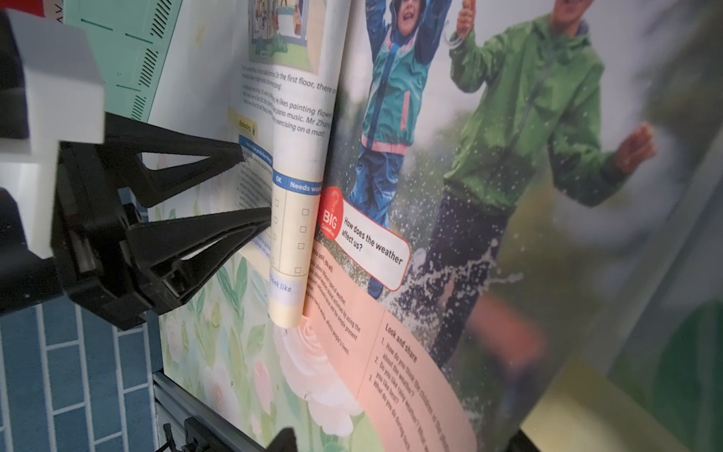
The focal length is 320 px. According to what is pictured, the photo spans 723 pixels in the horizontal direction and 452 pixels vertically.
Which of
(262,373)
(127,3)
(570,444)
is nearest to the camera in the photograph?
(570,444)

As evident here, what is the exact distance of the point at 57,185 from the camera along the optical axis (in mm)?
167

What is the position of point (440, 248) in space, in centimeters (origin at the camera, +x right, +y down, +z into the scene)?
(3.3, 0.9, 13.1)

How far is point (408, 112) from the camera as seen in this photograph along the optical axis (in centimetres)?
14.3

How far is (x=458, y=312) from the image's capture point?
0.124 metres

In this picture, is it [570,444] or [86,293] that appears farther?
[86,293]

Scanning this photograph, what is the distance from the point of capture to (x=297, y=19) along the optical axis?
165mm

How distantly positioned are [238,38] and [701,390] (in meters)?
0.342

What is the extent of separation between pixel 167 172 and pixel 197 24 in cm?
20.4

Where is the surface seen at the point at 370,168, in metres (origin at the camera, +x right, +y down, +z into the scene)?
(0.005, -0.026, 0.163)

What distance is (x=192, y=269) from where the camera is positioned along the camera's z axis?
0.215m

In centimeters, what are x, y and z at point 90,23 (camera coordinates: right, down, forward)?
(-28.0, -19.5, 37.6)

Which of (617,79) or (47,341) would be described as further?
(47,341)

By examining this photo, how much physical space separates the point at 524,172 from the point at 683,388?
7.6 cm

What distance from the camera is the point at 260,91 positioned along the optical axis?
0.246m

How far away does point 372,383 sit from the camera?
0.541 feet

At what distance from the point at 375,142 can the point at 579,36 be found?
0.088m

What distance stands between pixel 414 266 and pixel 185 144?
0.162m

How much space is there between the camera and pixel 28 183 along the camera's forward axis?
14.7cm

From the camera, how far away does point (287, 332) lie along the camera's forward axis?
0.251 meters

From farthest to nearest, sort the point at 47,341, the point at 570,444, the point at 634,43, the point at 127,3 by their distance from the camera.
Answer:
the point at 47,341 → the point at 127,3 → the point at 570,444 → the point at 634,43

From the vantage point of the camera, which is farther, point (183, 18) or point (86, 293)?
point (183, 18)

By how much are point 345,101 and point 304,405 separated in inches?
7.77
